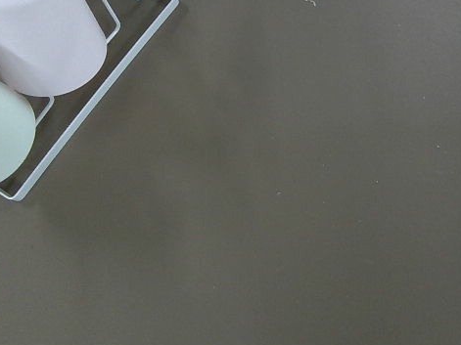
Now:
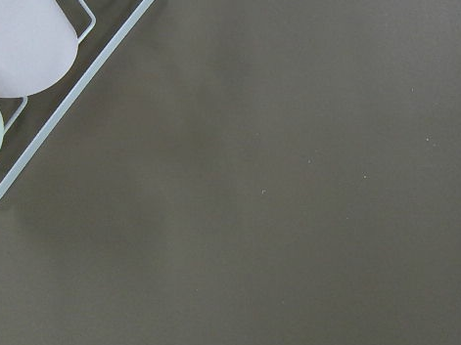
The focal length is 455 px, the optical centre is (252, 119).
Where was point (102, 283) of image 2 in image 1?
[121, 278]
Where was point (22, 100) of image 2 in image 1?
[48, 100]
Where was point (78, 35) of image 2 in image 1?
[106, 39]
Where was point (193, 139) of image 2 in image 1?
[211, 141]
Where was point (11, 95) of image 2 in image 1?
[43, 94]
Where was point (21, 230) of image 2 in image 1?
[44, 225]
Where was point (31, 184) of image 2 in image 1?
[55, 181]
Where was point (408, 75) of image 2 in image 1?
[420, 84]
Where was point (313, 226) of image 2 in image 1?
[326, 228]
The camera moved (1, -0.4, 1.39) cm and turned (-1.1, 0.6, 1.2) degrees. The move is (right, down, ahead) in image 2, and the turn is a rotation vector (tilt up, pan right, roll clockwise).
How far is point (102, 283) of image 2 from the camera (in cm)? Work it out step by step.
Match in image 1: (121, 278)
Lens distortion: small
With the camera's turn undone = (121, 278) rotated by (1.1, -0.6, -1.2) degrees = (120, 271)
Parallax in x = 120 - 102 = 18 px
Pixels from centre = 120 - 252 = -132 px
Depth = (focal length * move right - pixels from centre * move ahead) / parallax = (455 * 1 - (-132) * 1.39) / 18 = (455 - (-183.48)) / 18 = 638.48 / 18 = 35.5 cm
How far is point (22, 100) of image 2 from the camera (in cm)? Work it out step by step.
Match in image 1: (48, 100)
Lens distortion: small
With the camera's turn undone = (48, 100) rotated by (1.1, -0.6, -1.2) degrees = (42, 95)
Parallax in x = 42 - 22 = 20 px
Pixels from centre = 42 - 252 = -210 px
Depth = (focal length * move right - pixels from centre * move ahead) / parallax = (455 * 1 - (-210) * 1.39) / 20 = (455 - (-291.9)) / 20 = 746.9 / 20 = 37.3 cm
